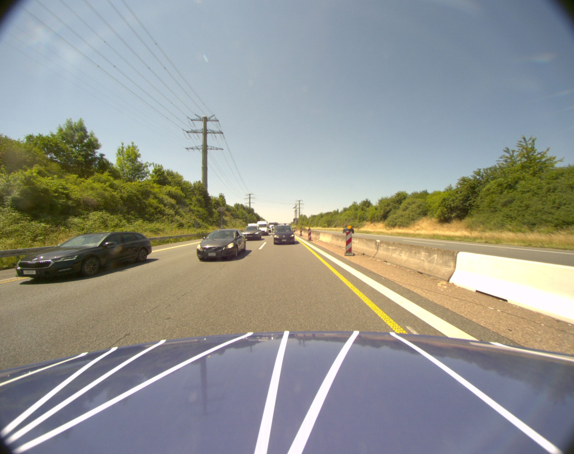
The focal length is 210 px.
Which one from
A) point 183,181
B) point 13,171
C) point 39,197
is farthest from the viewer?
point 183,181

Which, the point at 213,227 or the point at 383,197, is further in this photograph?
the point at 383,197

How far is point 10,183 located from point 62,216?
333 cm

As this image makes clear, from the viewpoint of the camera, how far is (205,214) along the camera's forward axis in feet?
155

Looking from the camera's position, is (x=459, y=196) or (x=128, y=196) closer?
(x=128, y=196)

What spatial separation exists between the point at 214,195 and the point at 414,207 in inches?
2140

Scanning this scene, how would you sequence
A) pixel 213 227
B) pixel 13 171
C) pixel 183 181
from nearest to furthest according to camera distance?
1. pixel 13 171
2. pixel 213 227
3. pixel 183 181

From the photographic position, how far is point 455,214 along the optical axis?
1270 inches

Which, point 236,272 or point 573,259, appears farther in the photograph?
point 573,259

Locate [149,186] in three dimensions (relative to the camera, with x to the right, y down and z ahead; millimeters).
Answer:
(-24934, -7329, 37373)

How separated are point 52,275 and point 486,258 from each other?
17.8 m

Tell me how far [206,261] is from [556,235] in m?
28.8

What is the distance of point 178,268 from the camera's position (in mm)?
8630

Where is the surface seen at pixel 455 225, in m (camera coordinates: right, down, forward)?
(25.31, -0.23, 30.97)

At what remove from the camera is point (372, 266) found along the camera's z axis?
26.3 ft

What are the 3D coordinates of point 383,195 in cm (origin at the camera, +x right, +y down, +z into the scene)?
(2938, -939, 6268)

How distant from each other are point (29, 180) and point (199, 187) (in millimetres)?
40877

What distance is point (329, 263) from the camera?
29.0 feet

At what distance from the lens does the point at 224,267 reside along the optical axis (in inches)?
332

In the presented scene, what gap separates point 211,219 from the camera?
51.7 metres

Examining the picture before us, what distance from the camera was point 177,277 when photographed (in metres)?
6.92

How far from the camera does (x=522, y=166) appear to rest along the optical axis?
84.4 ft

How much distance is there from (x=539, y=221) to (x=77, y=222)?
41.2 m
